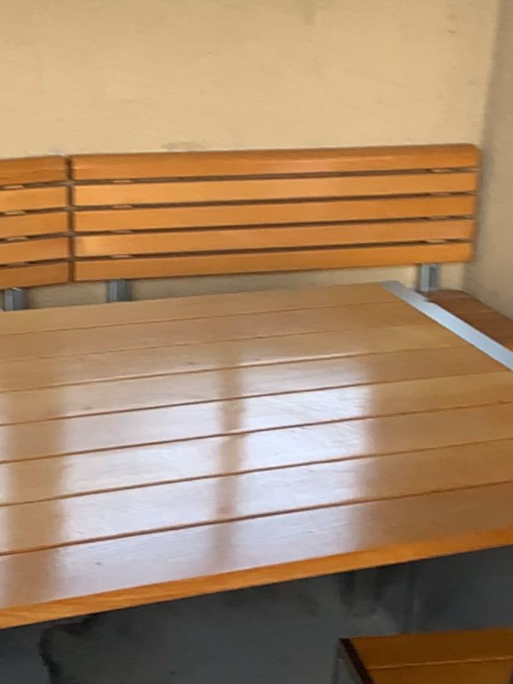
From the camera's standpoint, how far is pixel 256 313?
2.32m

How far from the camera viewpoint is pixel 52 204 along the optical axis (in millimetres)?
2976

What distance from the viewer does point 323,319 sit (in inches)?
91.1

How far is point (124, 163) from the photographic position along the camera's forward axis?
3030 mm

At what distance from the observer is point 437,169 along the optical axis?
331cm

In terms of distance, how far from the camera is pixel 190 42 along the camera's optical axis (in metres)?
3.02

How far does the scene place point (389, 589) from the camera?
2798mm

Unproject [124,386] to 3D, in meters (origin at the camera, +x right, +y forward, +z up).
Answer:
(-0.21, 2.00, -0.07)

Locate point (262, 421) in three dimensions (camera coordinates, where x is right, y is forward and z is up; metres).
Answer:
(0.01, 1.92, -0.12)

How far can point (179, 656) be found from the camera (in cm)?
257

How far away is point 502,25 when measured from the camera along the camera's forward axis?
323 cm

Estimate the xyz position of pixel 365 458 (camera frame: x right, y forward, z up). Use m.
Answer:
(0.15, 1.84, -0.16)
